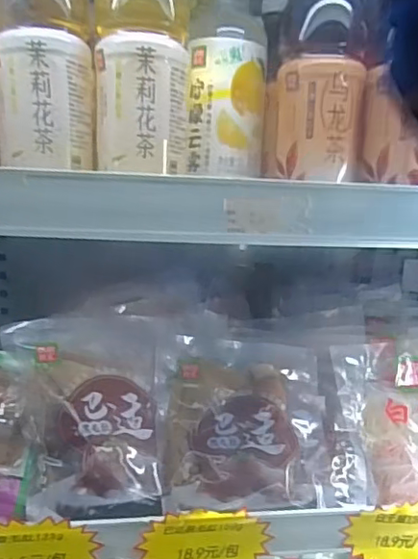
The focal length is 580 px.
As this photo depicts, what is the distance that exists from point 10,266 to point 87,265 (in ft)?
0.355

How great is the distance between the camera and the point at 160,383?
0.489 metres

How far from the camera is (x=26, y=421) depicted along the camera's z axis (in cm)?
44.5

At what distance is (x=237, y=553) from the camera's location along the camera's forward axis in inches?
15.98

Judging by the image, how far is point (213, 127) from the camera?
58.6cm

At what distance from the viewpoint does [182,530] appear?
1.294 ft

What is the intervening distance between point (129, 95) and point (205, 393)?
25.0 cm

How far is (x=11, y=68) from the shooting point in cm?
48.6

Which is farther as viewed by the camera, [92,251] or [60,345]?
[92,251]

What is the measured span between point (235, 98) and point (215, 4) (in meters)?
0.111

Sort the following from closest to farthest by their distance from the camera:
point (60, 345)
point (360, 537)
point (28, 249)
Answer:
point (360, 537)
point (60, 345)
point (28, 249)

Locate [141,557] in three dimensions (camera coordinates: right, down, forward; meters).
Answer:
(-0.049, 0.199, 0.394)

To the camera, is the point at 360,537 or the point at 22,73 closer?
the point at 360,537

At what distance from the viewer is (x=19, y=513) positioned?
0.400 meters

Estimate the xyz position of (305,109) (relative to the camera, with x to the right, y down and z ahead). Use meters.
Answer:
(0.085, -0.147, 0.531)

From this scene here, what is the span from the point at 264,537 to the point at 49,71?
397 mm

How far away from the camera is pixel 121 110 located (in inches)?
19.37

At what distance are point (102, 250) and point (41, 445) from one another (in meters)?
0.436

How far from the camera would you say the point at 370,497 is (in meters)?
0.454

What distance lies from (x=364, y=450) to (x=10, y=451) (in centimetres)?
29.2

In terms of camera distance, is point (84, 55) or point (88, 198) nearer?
point (88, 198)

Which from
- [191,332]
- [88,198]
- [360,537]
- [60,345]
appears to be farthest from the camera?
[191,332]

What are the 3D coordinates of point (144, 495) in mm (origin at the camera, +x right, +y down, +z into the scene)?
(-49, 165, 424)
